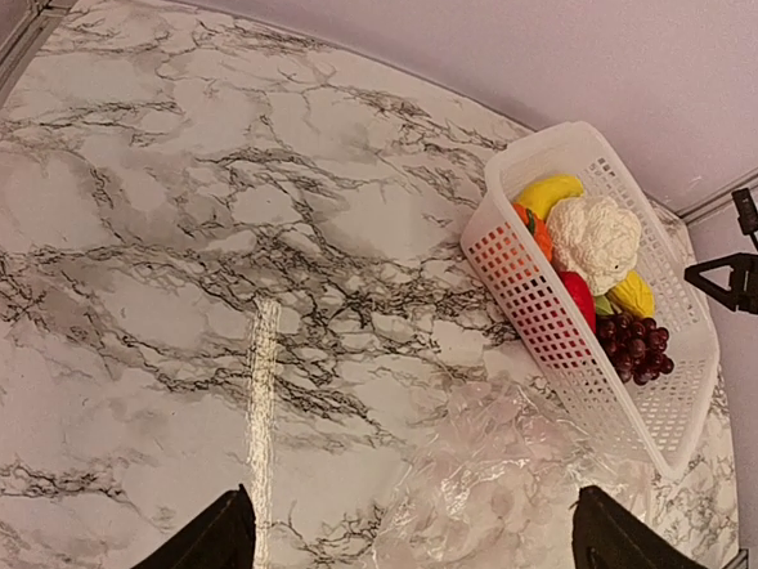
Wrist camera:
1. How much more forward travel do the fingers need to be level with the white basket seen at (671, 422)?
24.0 centimeters.
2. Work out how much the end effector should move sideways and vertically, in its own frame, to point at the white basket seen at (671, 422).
28.3 centimeters right, 20.9 centimeters down.
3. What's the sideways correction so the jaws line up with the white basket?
28.3 centimeters right.
